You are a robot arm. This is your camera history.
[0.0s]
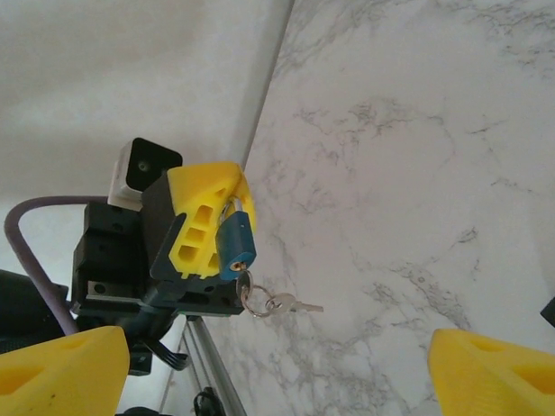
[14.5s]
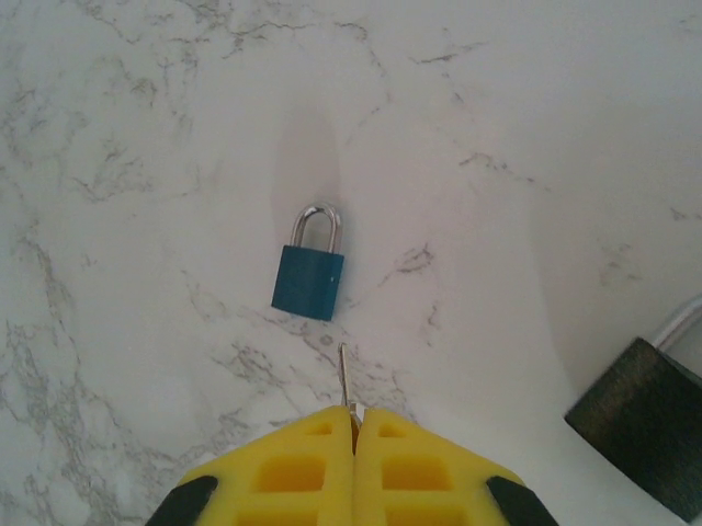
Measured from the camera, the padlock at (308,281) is 15.3 centimeters away.
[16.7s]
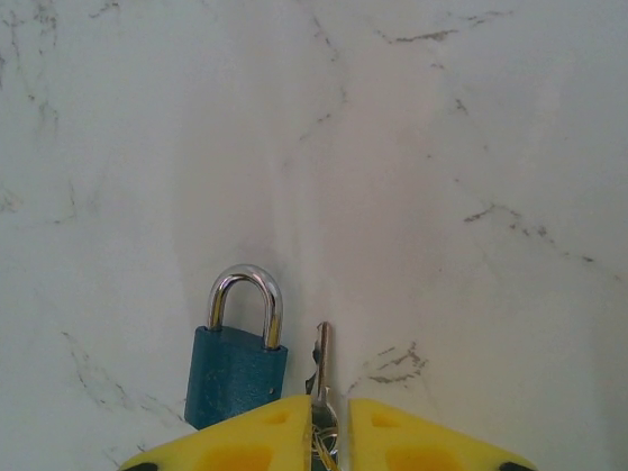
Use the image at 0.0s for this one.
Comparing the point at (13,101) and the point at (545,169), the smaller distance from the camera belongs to the point at (545,169).
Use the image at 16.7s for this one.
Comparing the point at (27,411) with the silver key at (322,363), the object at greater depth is the point at (27,411).
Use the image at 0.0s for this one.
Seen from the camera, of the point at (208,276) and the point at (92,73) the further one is the point at (92,73).
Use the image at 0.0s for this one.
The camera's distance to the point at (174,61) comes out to 63.2 centimeters.
